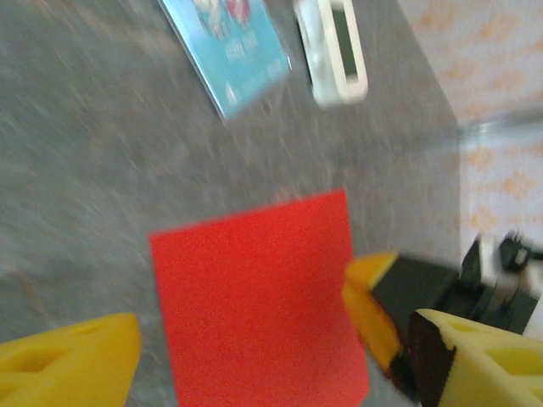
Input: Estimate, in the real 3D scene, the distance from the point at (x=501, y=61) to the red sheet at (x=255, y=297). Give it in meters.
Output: Around 0.594 meters
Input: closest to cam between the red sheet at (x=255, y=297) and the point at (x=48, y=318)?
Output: The point at (x=48, y=318)
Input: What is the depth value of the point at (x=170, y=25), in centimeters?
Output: Around 17.1 centimeters
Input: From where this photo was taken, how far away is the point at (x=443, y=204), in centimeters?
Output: Around 58.0 centimeters
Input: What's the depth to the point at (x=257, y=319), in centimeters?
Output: Around 20.7 centimeters
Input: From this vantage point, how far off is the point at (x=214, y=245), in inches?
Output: Around 7.3 inches
